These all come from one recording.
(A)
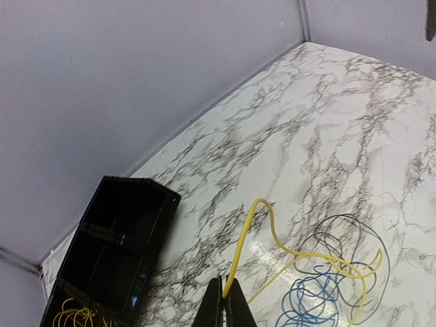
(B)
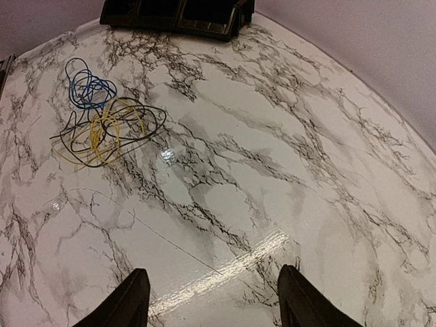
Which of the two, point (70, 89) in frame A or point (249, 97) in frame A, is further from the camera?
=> Point (249, 97) in frame A.
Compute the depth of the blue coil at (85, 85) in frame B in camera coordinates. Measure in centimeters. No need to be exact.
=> 39 centimetres.
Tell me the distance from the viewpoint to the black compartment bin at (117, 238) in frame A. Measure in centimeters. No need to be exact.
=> 34 centimetres.
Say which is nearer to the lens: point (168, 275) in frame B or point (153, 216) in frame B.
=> Point (168, 275) in frame B.
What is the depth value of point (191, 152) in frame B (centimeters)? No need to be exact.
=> 29 centimetres.
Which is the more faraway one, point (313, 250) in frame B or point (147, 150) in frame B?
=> Point (147, 150) in frame B.
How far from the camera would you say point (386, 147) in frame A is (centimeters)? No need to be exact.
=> 36 centimetres.
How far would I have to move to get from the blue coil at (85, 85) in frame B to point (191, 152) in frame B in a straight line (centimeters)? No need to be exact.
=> 27 centimetres.
